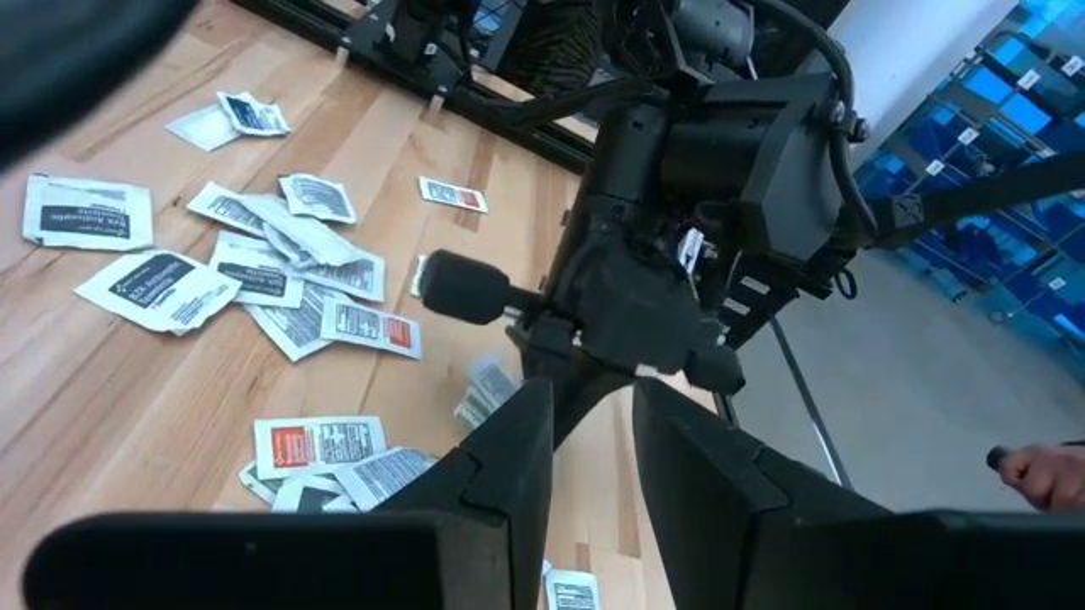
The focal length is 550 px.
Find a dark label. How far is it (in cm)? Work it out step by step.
Position in the image: (144, 287)
Edge pixels: (128, 299), (182, 261)
Size in pixels = sqrt((182 - 128)^2 + (299 - 261)^2) = 66 px
Physical size ≈ 3.4 cm
Depth = focal length * physical size / size in pixels = 550 * 3.4 / 66 = 28.3 cm
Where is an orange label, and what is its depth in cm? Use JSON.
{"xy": [397, 329], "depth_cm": 34.5}
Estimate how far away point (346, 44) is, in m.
0.560
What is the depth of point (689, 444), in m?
0.076
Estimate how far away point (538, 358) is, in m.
0.279
